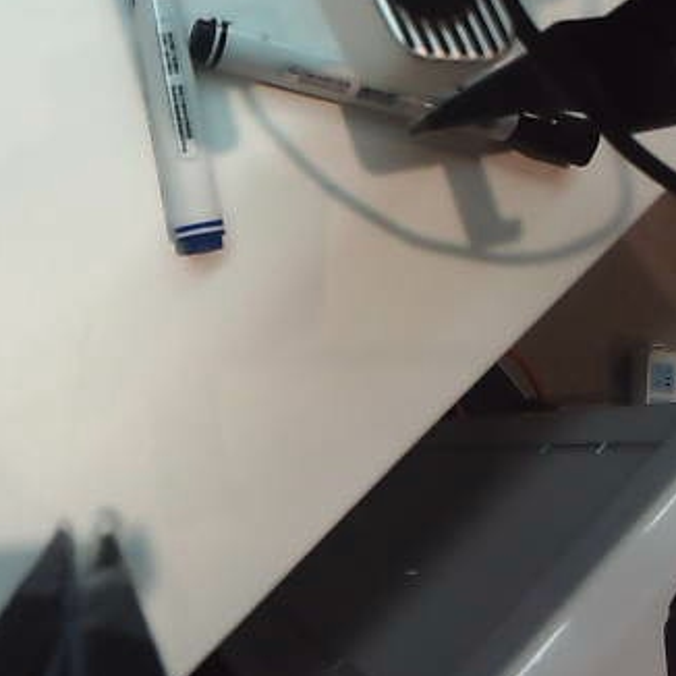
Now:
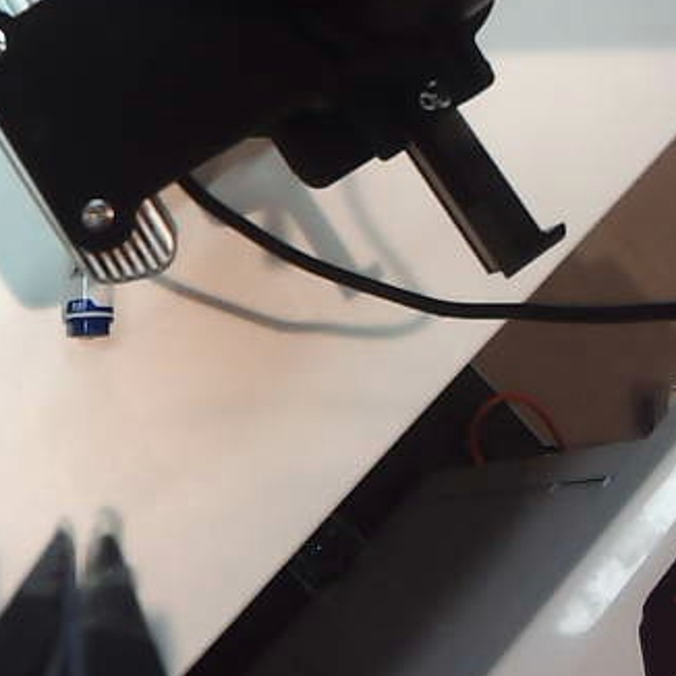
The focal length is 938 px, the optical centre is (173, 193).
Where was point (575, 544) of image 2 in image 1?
[604, 534]
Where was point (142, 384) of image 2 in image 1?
[172, 355]
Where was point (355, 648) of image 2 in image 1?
[333, 590]
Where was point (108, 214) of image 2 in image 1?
moved
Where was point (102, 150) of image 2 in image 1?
moved
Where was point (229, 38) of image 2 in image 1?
moved
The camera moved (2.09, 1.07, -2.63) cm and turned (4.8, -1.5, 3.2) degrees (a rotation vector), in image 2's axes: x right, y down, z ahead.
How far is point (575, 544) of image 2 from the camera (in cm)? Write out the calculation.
Same point in image 1: (604, 534)
Lens distortion: small
With the camera's turn undone = (604, 534) rotated by (-4.8, 1.5, -3.2) degrees = (671, 604)
Disparity in x = 671 - 575 = 96 px
Pixels from centre = 671 - 173 = 498 px
Depth = (focal length × move right - pixels from centre × move ahead) / disparity = (938 × 2.09 - 498 × (-2.63)) / 96 = (1960.42 - (-1309.74)) / 96 = 3270.16 / 96 = 34.1 cm
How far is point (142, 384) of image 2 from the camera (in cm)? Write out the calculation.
Same point in image 1: (172, 355)
Lens distortion: small
With the camera's turn undone = (172, 355) rotated by (-4.8, 1.5, -3.2) degrees = (208, 436)
Disparity in x = 208 - 142 = 66 px
Pixels from centre = 208 - 173 = 35 px
Depth = (focal length × move right - pixels from centre × move ahead) / disparity = (938 × 2.09 - 35 × (-2.63)) / 66 = (1960.42 - (-92.05)) / 66 = 2052.47 / 66 = 31.1 cm
